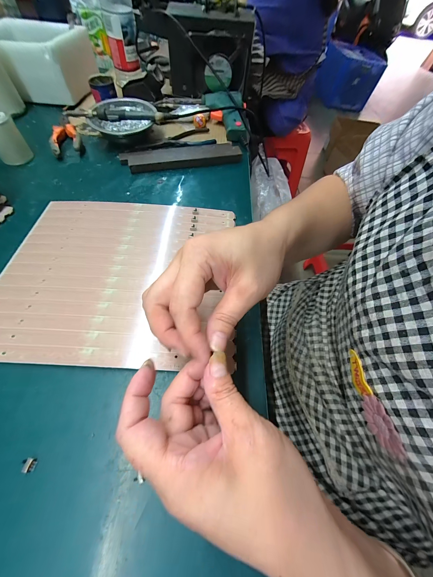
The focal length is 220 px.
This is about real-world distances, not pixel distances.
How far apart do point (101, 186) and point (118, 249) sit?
15.2 centimetres

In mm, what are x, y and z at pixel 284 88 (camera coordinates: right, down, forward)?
(300, -881, 969)

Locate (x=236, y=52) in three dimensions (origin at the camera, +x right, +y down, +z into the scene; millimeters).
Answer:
(42, -497, 463)

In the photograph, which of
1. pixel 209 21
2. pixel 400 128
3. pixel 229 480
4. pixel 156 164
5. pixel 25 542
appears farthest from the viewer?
pixel 209 21

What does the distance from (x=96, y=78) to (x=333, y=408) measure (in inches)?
28.98

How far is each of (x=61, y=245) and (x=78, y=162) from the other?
0.711ft

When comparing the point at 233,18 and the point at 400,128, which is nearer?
the point at 400,128

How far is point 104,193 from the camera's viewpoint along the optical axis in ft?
1.17

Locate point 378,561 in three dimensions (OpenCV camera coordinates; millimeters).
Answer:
(89, 149, 120)

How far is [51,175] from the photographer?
0.38 m

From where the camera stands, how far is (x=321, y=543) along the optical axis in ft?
0.33

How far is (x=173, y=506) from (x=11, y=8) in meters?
1.77

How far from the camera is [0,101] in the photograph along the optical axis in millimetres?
424

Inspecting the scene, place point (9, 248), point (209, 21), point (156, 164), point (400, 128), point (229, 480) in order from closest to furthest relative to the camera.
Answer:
1. point (229, 480)
2. point (400, 128)
3. point (9, 248)
4. point (156, 164)
5. point (209, 21)

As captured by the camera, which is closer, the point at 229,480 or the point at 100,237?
the point at 229,480

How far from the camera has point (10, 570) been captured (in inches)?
5.75

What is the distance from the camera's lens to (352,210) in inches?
11.17

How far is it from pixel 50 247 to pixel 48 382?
0.17 m

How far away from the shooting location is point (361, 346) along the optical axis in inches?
6.69

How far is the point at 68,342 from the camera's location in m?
0.22

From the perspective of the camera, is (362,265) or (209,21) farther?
(209,21)

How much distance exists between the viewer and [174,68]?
0.50m

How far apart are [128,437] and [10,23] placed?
2.781 ft
